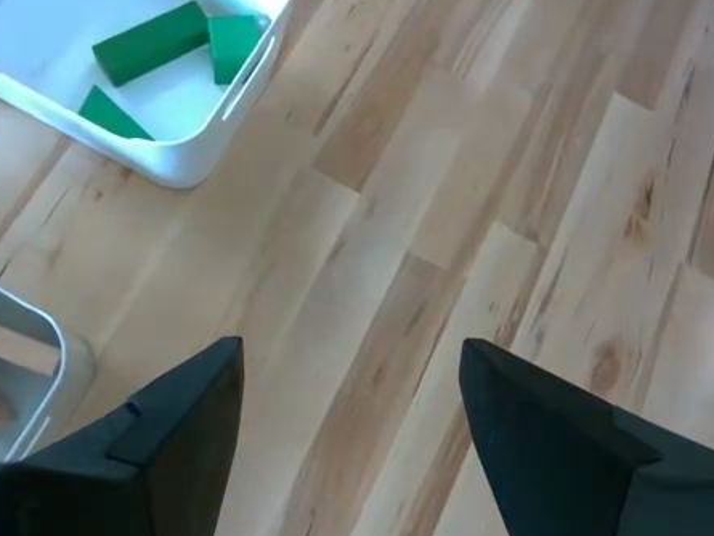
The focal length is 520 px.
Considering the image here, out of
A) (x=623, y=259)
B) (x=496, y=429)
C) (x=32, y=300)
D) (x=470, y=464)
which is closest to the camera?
(x=496, y=429)

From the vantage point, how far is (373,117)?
36.2cm

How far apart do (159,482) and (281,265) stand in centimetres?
26.9

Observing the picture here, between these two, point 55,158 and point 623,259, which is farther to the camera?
point 623,259

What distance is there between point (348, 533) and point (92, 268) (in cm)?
21.8

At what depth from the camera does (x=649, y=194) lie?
39.2 centimetres

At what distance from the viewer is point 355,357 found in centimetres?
32.2

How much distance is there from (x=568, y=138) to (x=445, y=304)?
158 mm

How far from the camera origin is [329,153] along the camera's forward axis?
34.9 cm

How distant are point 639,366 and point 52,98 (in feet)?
1.380

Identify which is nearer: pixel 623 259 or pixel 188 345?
pixel 188 345

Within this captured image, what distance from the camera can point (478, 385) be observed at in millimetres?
99

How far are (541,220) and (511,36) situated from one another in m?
0.145

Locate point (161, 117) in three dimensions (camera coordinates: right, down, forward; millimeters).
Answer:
(-127, -97, 327)

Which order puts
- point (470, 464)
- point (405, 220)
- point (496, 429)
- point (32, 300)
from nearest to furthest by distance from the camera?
point (496, 429), point (32, 300), point (470, 464), point (405, 220)

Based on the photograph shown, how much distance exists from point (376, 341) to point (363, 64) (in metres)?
0.194

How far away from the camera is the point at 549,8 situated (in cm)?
41.4

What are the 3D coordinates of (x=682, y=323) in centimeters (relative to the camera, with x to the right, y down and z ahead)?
(22.2, 3.8, 37.3)

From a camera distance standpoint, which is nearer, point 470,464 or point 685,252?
point 470,464

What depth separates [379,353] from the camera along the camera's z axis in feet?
1.068

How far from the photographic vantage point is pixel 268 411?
0.305 meters

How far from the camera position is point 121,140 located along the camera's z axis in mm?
260

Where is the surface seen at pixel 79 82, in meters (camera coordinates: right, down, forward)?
(-0.179, -0.120, 0.321)
